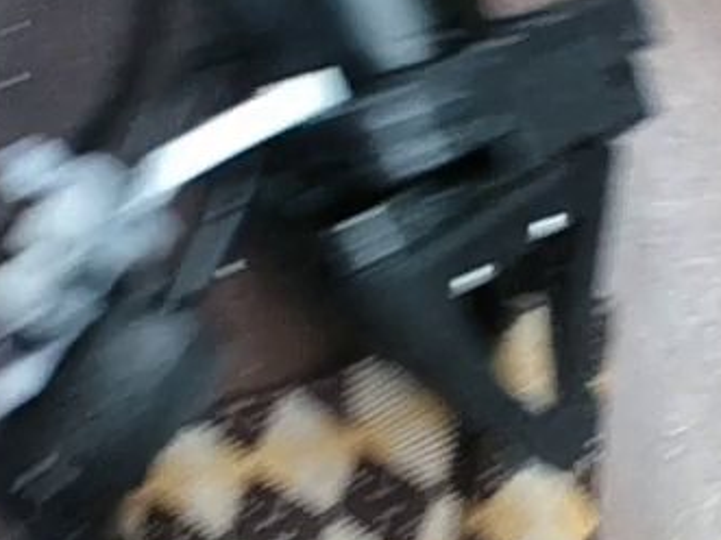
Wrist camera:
Prompt: Tell me the distance between the camera and point (556,430). (Unit: cm) No need to be exact.
Response: 16 cm

Prompt: Which is at less depth: point (628,288) or point (110,353)?
Response: Point (110,353)

Prompt: Kindly provide the distance between point (92,436) and point (408,445). (Unit: cm) No need to be exact.
Response: 10 cm

Prompt: Tell me the distance between the camera and point (408,445). (Unit: cm) No need to be exact.
Response: 19 cm

Prompt: Of the two, point (251,480) and point (92,436), which one is farther back?
Response: Point (251,480)

Prompt: does the camera sit more than 8 cm from point (512,469)
Response: Yes

